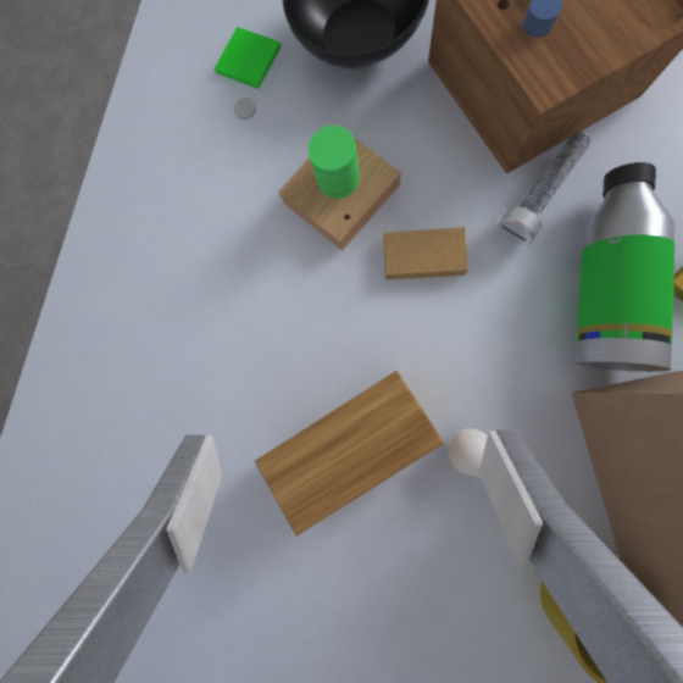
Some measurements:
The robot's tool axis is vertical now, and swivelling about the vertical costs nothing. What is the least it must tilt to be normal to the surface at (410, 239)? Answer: about 0°
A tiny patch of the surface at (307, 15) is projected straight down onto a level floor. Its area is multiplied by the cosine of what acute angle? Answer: about 48°
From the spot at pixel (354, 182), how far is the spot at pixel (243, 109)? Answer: about 13.9 cm
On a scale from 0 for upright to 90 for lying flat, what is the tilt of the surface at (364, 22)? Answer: about 90°
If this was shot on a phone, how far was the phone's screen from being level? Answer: about 10°
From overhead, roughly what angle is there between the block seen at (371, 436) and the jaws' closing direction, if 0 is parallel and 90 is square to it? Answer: about 31°
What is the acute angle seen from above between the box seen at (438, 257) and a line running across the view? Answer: about 2°
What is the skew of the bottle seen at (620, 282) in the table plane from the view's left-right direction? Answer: about 83°
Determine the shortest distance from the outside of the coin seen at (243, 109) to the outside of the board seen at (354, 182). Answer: about 7.8 cm
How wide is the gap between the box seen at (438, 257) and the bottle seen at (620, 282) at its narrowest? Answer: about 7.7 cm
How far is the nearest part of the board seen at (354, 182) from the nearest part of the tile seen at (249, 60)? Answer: about 9.2 cm
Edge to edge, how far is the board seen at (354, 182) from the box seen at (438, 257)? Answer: about 2.0 cm
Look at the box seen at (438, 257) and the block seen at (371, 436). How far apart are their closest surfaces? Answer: about 7.5 cm
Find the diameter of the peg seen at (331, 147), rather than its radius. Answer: about 3.3 cm
